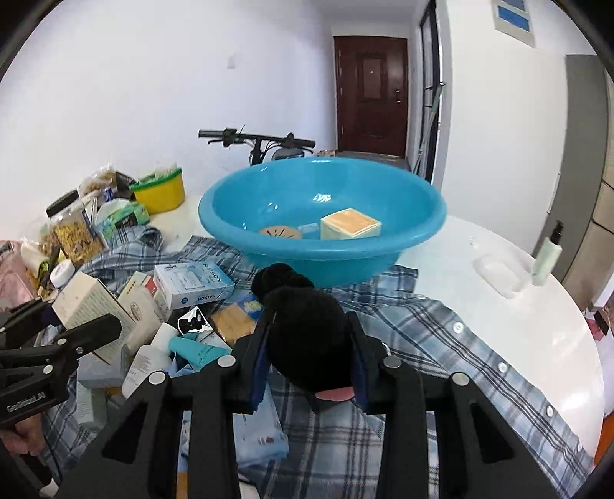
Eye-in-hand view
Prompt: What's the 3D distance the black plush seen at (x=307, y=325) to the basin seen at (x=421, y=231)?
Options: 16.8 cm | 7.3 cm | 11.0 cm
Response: 16.8 cm

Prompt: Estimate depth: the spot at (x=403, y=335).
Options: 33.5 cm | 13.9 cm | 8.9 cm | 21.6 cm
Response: 21.6 cm

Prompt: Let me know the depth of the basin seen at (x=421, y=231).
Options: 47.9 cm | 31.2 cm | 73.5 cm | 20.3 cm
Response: 20.3 cm

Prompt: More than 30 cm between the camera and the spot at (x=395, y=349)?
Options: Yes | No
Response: No

